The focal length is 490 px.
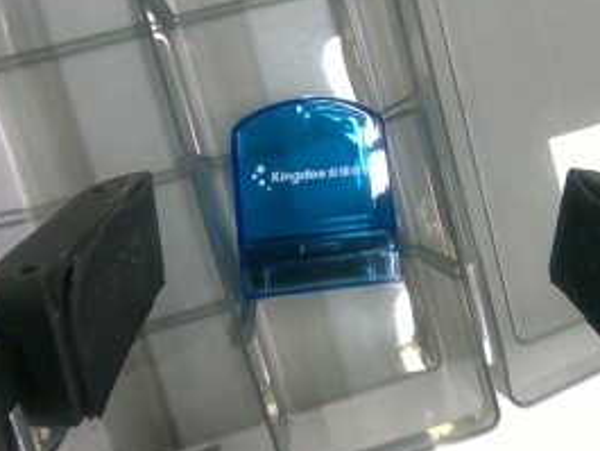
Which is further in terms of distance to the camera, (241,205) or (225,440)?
(225,440)

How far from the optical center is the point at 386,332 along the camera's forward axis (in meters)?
0.179

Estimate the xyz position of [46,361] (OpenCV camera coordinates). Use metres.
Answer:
(-0.035, 0.019, 0.070)

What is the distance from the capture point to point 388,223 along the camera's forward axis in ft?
0.498

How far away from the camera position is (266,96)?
0.168 metres

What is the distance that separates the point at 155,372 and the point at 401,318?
0.292 ft

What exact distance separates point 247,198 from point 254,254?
0.056ft

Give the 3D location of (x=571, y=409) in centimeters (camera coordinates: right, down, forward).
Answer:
(10.7, 7.2, 19.1)

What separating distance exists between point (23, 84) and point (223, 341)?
108 mm

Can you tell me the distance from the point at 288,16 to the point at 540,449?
0.619 feet

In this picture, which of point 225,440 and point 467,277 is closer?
point 467,277

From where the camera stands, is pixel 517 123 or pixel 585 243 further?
pixel 517 123

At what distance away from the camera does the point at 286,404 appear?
0.180 m

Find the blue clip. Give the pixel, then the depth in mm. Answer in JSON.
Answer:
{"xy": [315, 198], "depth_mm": 149}

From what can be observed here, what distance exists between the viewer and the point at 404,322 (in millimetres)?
179

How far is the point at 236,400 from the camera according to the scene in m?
0.177

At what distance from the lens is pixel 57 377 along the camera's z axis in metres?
0.071

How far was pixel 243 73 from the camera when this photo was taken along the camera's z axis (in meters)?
0.167
